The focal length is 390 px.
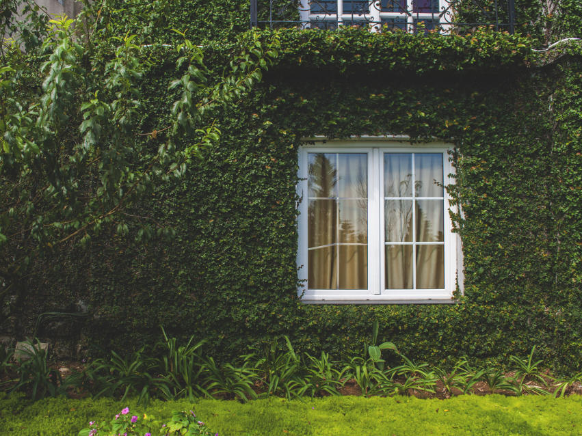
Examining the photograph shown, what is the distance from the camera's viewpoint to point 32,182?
2.96 m

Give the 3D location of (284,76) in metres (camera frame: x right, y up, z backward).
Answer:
(-0.08, 1.66, -4.61)

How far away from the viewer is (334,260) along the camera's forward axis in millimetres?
4800

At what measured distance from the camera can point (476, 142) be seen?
15.3ft

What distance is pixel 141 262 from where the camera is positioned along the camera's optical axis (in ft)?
14.8

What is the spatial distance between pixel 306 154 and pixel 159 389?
3.02 m

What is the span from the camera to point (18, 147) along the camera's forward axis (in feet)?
7.10

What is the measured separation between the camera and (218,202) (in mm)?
4527

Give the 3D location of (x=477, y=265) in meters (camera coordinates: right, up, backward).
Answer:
(2.13, -0.54, -4.58)

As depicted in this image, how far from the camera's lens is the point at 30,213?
8.73 feet

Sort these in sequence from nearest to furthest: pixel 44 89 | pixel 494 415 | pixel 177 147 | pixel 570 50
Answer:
pixel 44 89 < pixel 177 147 < pixel 494 415 < pixel 570 50

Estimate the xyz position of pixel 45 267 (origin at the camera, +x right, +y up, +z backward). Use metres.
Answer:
(-2.95, -0.60, -4.65)

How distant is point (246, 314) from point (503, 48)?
4068 millimetres

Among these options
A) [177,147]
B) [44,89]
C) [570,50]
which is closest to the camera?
[44,89]

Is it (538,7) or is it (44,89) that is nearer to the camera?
(44,89)

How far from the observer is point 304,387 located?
3.82m

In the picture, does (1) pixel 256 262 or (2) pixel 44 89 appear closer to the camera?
(2) pixel 44 89

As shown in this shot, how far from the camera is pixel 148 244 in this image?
4.53 metres

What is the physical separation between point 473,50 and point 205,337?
4362mm

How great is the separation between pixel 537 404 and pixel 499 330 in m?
0.87

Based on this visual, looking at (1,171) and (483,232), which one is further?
(483,232)

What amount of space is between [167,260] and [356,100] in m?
2.88

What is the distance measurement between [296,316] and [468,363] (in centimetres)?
201
